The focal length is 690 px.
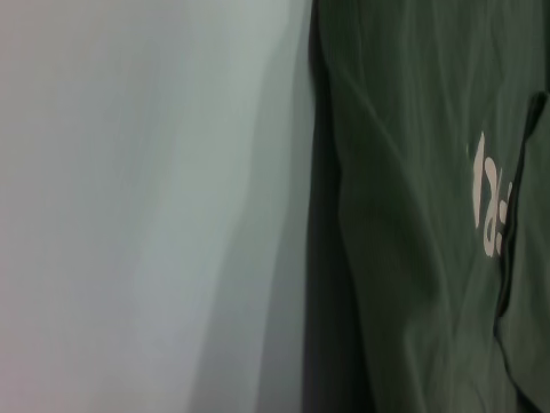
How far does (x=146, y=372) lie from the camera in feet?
0.434

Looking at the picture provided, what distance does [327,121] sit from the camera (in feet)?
0.652

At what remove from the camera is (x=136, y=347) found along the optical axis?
0.425 feet

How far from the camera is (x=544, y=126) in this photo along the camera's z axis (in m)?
0.453

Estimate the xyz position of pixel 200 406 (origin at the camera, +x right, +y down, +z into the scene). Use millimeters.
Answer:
(-16, 42, 148)

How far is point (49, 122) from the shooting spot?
11.0 cm

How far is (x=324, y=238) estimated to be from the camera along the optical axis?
0.647ft

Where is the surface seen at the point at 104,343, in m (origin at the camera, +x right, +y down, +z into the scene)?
(-0.030, 0.024, 0.122)

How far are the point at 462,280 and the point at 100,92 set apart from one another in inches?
8.91

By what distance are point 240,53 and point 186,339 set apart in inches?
2.57

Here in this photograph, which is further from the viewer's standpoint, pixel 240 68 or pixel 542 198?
pixel 542 198

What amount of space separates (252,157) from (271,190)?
0.039 feet

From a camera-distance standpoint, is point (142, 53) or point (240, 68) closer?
point (142, 53)

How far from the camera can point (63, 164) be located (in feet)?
0.370

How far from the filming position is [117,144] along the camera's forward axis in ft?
0.405

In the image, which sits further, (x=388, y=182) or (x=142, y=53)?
(x=388, y=182)

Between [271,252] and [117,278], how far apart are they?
0.182 feet
